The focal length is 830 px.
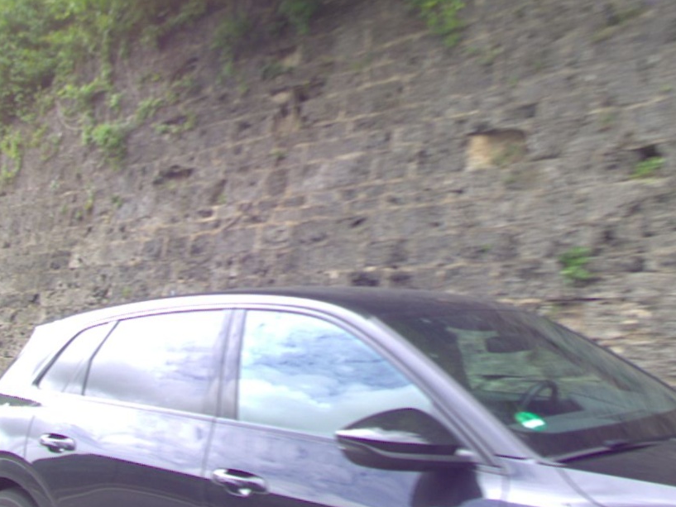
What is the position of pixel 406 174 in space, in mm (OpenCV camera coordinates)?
(588, -659, 7288)

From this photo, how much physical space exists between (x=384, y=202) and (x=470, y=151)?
2.91ft

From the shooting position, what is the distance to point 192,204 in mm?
9028

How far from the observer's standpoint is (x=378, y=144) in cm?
756

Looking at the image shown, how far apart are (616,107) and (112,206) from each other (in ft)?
20.1

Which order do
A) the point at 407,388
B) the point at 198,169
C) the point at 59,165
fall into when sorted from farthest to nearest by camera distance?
the point at 59,165 → the point at 198,169 → the point at 407,388

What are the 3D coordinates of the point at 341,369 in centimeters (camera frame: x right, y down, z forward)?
(2, 59, 427)

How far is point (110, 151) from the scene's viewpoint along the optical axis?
10308mm

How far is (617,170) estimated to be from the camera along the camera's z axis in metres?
6.13

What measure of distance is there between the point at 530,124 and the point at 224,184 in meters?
3.53

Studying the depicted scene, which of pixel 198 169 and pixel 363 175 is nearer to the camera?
pixel 363 175

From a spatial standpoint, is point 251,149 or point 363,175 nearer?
point 363,175

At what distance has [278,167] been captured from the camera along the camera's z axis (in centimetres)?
833

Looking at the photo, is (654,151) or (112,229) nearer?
(654,151)

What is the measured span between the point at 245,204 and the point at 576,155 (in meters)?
3.45

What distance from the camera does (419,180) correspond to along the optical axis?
7.20m

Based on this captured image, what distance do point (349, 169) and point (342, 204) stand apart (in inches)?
13.6

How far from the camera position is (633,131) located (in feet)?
20.2

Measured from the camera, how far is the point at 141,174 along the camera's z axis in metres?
9.85

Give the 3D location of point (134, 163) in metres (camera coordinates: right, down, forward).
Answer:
(-2.48, -1.07, 10.03)

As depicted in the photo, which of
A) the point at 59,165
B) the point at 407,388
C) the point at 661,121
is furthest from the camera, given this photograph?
the point at 59,165

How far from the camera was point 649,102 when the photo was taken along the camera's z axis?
6111 mm

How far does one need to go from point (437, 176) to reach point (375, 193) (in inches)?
24.5
